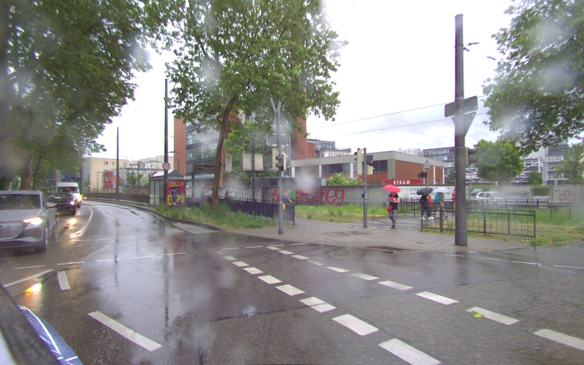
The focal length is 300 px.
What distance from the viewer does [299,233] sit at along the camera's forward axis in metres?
11.5

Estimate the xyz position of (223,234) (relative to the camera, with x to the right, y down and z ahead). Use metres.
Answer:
(-2.78, 2.22, 13.11)

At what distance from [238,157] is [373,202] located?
26848 millimetres

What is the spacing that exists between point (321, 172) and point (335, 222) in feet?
59.8

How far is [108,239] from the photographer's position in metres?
10.2

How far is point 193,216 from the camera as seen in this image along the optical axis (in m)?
17.0

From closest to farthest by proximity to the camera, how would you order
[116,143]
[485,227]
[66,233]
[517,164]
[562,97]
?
1. [66,233]
2. [485,227]
3. [562,97]
4. [116,143]
5. [517,164]

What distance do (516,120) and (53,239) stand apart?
26.8 m

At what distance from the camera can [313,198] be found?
26.8 metres

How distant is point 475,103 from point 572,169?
52.7 meters

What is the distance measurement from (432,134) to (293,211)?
1064 cm

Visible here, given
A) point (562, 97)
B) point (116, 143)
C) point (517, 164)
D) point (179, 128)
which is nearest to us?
point (562, 97)

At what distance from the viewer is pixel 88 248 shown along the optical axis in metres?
8.54

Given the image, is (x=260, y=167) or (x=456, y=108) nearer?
(x=456, y=108)

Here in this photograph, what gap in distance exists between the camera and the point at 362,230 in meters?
12.8

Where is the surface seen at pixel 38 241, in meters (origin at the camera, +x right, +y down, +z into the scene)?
(-6.50, 1.53, 7.92)

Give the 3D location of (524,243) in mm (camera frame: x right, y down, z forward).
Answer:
(7430, 1895, 9500)

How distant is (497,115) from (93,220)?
2669cm

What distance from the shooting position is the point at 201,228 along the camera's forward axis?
1343 centimetres

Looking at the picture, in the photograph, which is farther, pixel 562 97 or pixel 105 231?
pixel 562 97

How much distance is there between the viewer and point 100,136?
3182cm

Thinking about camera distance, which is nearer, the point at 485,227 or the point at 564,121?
the point at 485,227

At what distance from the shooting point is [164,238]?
20999 millimetres
